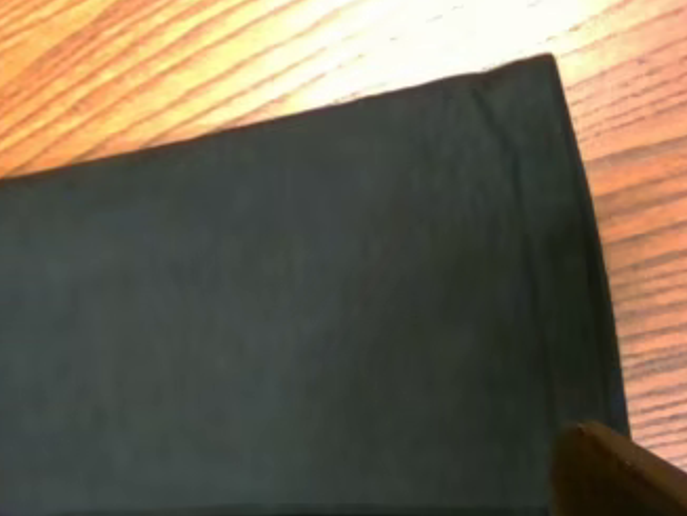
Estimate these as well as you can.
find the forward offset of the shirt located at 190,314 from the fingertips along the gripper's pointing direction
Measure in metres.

0.165 metres ahead.

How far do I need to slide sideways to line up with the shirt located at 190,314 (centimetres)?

3.3 centimetres left, more or less.

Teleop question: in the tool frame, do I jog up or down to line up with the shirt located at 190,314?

The gripper should go down.

